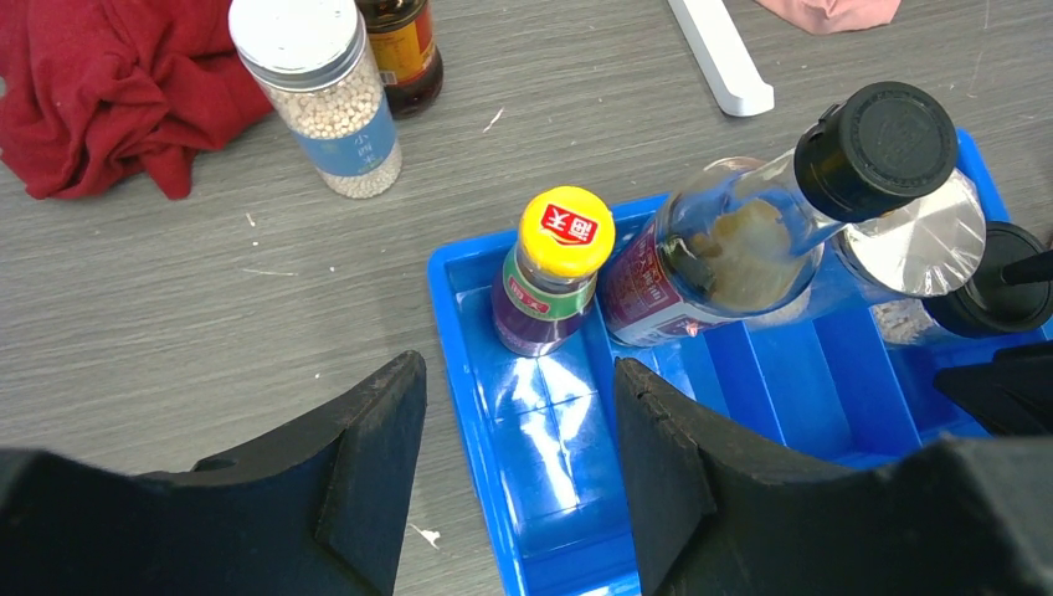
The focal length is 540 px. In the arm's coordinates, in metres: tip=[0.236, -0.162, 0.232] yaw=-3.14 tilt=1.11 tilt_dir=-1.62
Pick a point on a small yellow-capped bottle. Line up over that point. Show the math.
Small yellow-capped bottle: pixel (560, 251)
Spot straight below the gripper: (488, 404)
Gap right in the picture ≈ 0.016 m
Gap up in the picture ≈ 0.041 m
Picture right, in the arm's axes = (cos(yaw), sin(yaw)) = (cos(-3.14), sin(-3.14)) = (-1.000, -0.002)
Picture up, in the arm's axes = (-sin(yaw), cos(yaw)) = (0.002, -1.000)
Move = gap right × picture right + gap up × picture up = 0.016 × (-1.000, -0.002) + 0.041 × (0.002, -1.000) = (-0.016, -0.041) m
Goal = tip + move = (0.236, -0.162) + (-0.016, -0.041) = (0.220, -0.203) m
Length of the move = √((-0.016)² + (-0.041)²) = 0.044 m
Lined up before the move (within 0.02 m)? 0.044 ≥ 0.02, so no
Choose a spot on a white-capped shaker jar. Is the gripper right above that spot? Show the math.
White-capped shaker jar: pixel (301, 42)
Spot straight below the gripper: (488, 404)
Gap right in the picture ≈ -0.092 m
Gap up in the picture ≈ 0.151 m
Picture right, in the arm's axes = (cos(yaw), sin(yaw)) = (cos(-3.14), sin(-3.14)) = (-1.000, -0.002)
Picture up, in the arm's axes = (-sin(yaw), cos(yaw)) = (0.002, -1.000)
Move = gap right × picture right + gap up × picture up = -0.092 × (-1.000, -0.002) + 0.151 × (0.002, -1.000) = (0.092, -0.151) m
Goal = tip + move = (0.236, -0.162) + (0.092, -0.151) = (0.328, -0.313) m
Length of the move = √(0.092² + (-0.151)²) = 0.177 m
Lined up (within 0.02 m)? 0.177 ≥ 0.02, so no
